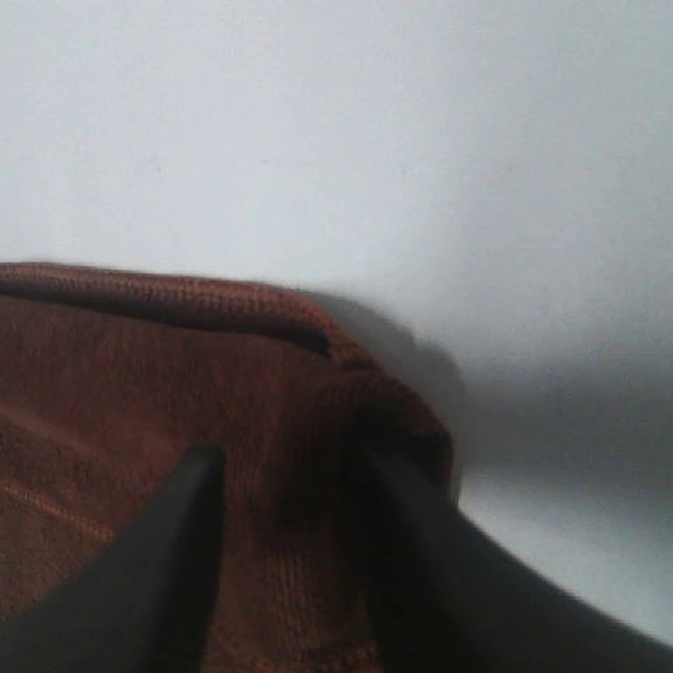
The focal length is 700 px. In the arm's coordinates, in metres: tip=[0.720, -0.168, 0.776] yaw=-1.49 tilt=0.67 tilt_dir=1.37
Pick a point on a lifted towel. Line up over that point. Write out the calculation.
Lifted towel: pixel (42, 407)
Where the gripper would land: (290, 489)
Offset right in the image ~ -0.087 m
Offset up in the image ~ -0.006 m, after correcting for the viewing angle (in raw pixels, the point is above the landing spot)
Image right, in the arm's axes = (cos(yaw), sin(yaw)) = (cos(-1.49), sin(-1.49)) = (0.081, -0.997)
Image up, in the arm's axes = (-sin(yaw), cos(yaw)) = (0.997, 0.081)
Move = offset right * image right + offset up * image up = -0.087 * (0.081, -0.997) + (-0.006) * (0.997, 0.081) = (-0.013, 0.086) m
New position = tip + move = (0.720, -0.168) + (-0.013, 0.086) = (0.707, -0.082) m
Length of the move = sqrt((-0.013)**2 + 0.086**2) = 0.087 m
Lined up before moving (within 0.02 m)? 0.087 >= 0.02, so no
